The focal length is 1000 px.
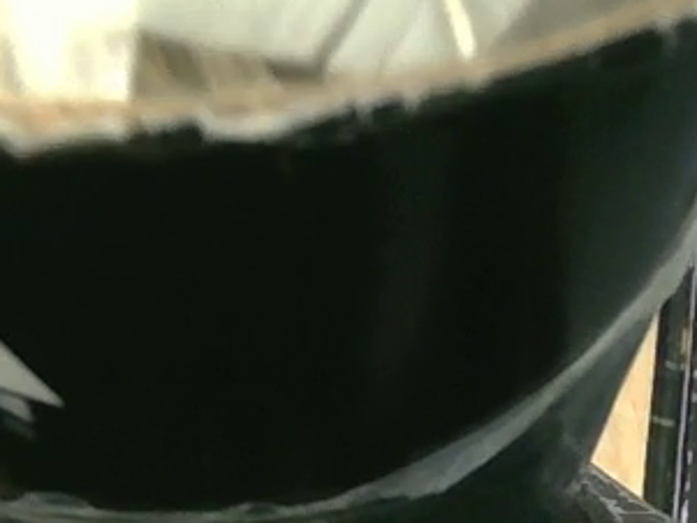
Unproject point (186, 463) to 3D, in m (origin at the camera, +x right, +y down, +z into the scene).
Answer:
(-0.009, 0.011, 0.053)

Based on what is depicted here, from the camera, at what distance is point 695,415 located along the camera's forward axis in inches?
18.84

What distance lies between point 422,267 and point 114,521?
0.91 inches

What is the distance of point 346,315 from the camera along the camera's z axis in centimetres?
4.9

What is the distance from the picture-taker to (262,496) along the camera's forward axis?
56mm

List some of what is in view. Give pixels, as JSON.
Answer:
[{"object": "tube", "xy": [211, 301]}]

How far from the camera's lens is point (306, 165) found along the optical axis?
4.4 cm

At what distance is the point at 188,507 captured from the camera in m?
0.055

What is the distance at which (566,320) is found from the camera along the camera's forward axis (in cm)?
5.7

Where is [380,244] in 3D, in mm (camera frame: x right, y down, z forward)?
(1, -1, 47)

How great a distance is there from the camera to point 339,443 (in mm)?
55

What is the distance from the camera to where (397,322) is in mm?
50
